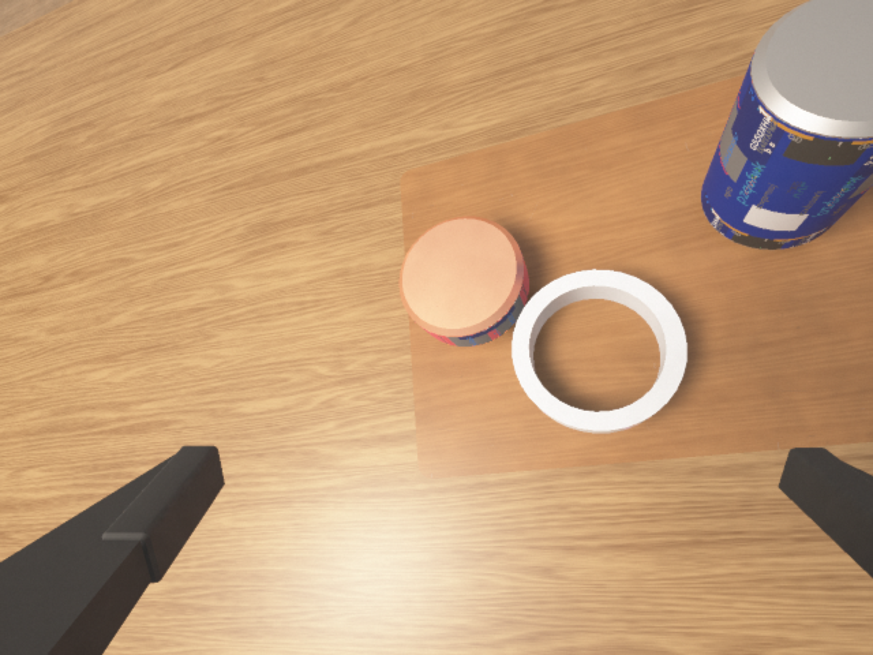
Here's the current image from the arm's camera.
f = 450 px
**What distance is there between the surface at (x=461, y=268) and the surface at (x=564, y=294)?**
67 millimeters

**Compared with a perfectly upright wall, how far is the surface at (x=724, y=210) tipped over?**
0 degrees

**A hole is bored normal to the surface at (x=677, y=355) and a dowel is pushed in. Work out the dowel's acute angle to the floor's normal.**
0 degrees

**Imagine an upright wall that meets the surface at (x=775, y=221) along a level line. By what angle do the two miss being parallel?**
0 degrees

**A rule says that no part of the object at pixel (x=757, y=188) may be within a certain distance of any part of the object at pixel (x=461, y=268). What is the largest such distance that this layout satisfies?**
114 millimeters

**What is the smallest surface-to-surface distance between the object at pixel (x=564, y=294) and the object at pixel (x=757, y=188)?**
58 millimeters

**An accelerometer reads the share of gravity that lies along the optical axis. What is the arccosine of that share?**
25 degrees

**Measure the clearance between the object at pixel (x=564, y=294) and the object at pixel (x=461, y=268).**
5 millimeters

